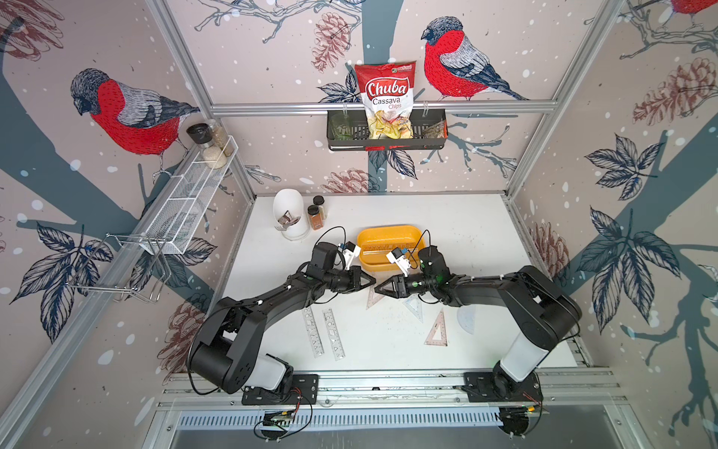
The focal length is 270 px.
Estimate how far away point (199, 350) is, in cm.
44.4
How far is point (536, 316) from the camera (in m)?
0.47
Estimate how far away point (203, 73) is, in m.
0.87
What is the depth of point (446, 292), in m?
0.70
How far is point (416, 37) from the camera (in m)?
0.83
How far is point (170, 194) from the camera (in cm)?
73.5
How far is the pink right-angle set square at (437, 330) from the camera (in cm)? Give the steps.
Endpoints: (435, 345), (439, 314)
True span: about 9.4 cm
Apparent span = sqrt((439 - 435)^2 + (345 - 314)^2) = 31 px
Depth = focal length * true span / apparent span = 270 * 9.4 / 31 = 81.9 cm
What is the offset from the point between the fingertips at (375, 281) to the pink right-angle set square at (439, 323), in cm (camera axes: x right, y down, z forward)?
20.5, 13.7, 2.4
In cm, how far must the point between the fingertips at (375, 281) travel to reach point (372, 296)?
4.6
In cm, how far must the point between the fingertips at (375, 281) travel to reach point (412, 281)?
11.9
